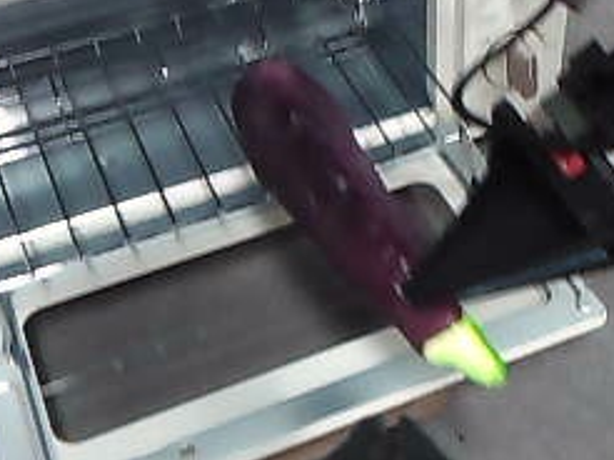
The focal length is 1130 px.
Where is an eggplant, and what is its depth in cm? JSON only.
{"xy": [330, 196], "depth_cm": 50.6}
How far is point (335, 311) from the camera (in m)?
0.602
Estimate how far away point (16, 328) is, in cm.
54.3
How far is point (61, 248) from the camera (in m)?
0.581
